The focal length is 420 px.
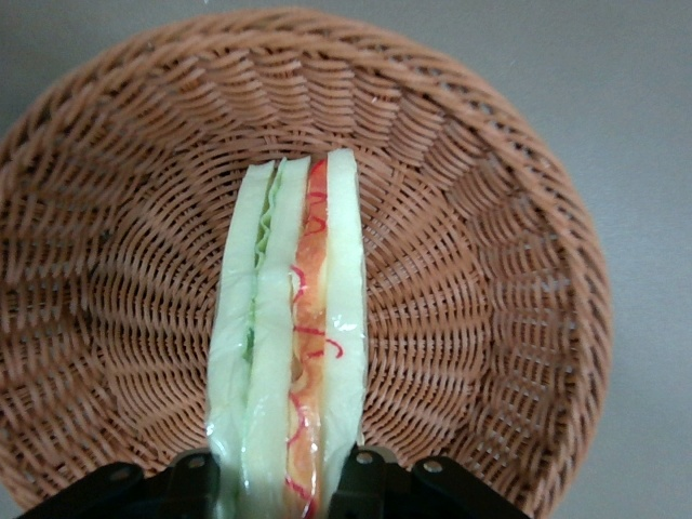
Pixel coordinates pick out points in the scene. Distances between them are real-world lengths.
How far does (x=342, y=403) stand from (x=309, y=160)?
0.094 m

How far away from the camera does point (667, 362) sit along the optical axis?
0.798ft

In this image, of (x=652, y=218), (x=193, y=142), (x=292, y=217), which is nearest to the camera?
(x=292, y=217)

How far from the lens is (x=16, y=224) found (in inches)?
7.17

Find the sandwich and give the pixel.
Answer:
(293, 335)

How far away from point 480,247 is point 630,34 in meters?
0.130

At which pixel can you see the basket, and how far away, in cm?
(486, 270), 21.5 cm

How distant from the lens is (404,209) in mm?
207

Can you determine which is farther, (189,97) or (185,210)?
(185,210)

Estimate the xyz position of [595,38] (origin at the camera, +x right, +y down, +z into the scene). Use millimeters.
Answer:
(124, -114, 210)

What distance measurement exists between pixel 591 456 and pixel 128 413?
0.277 metres

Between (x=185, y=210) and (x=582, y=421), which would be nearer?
(x=582, y=421)

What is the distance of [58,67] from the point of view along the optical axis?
0.213m

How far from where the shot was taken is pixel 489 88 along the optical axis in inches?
6.29

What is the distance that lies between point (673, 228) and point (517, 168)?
13.0cm

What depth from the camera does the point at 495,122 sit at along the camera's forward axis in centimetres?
16.3

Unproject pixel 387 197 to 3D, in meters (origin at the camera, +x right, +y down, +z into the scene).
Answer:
(0.019, -0.033, 0.207)

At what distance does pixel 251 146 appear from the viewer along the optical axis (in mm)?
205

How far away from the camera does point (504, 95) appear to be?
0.705 ft
